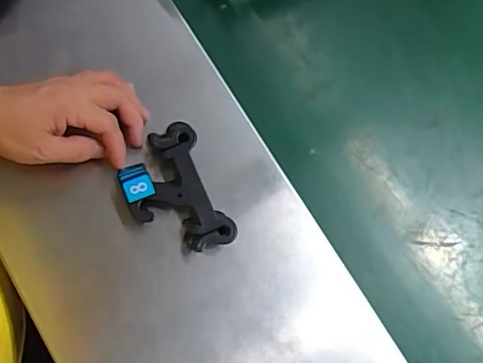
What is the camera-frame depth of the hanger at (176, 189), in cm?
41.3
